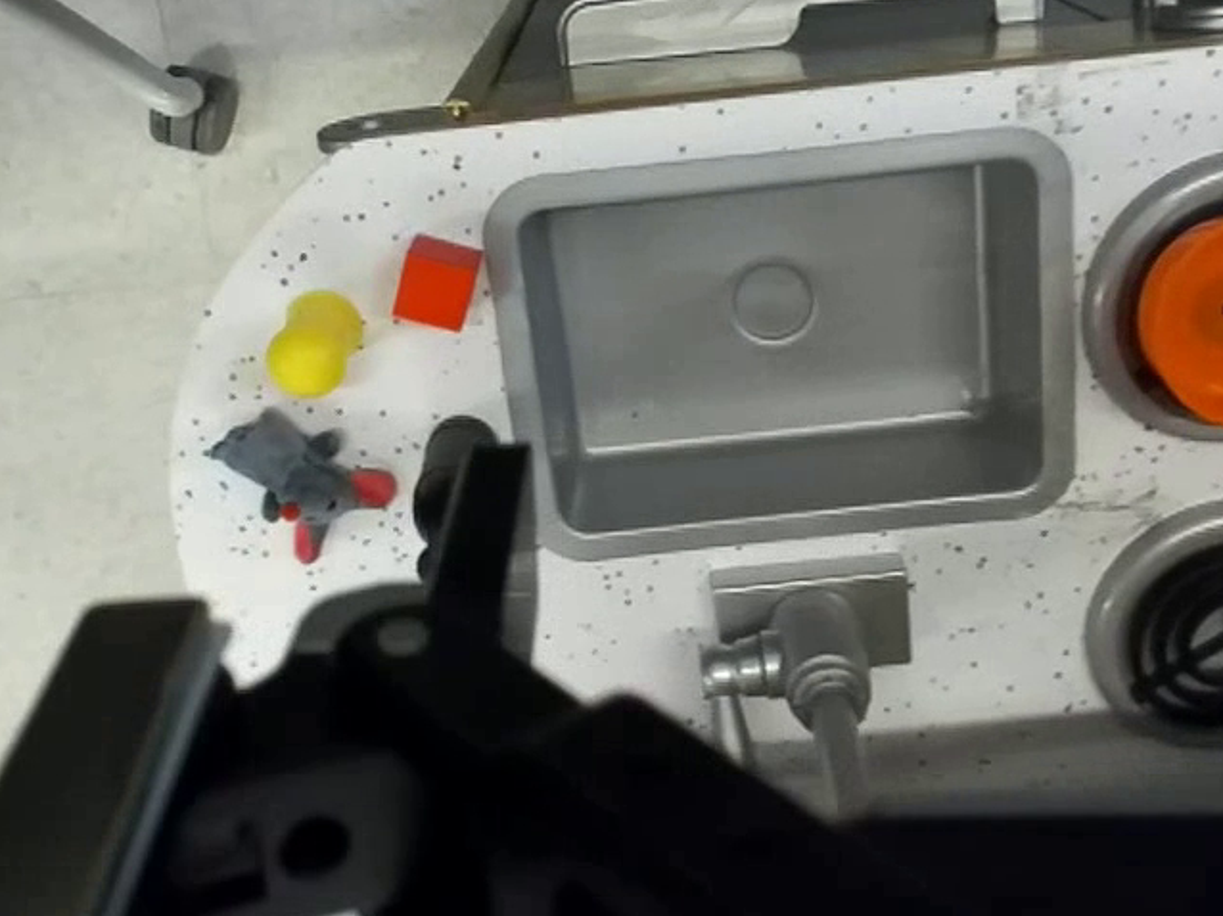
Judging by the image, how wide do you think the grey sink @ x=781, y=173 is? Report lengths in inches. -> 7.0 inches.
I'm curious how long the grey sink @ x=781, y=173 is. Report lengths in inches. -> 10.0 inches.
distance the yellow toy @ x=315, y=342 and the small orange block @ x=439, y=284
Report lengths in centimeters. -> 7.2 centimeters.
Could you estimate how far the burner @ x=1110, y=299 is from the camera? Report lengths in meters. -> 0.616 meters.
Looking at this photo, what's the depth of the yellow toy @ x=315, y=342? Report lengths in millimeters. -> 610 millimeters.
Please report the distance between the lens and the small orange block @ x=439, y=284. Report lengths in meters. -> 0.577 meters.
